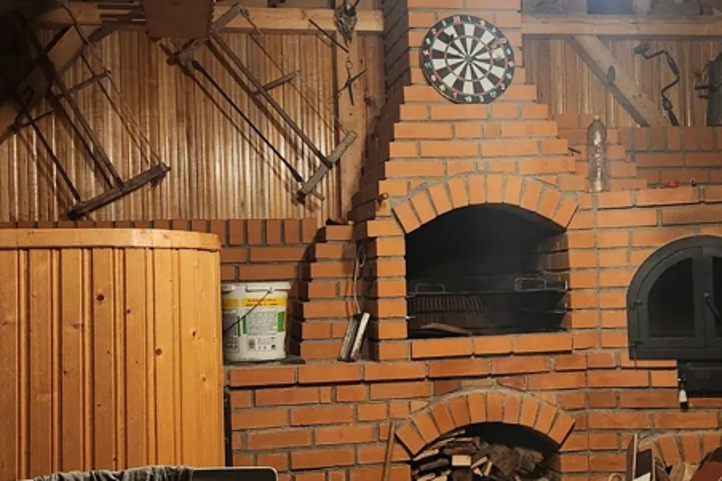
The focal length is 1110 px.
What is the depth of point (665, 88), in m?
5.40
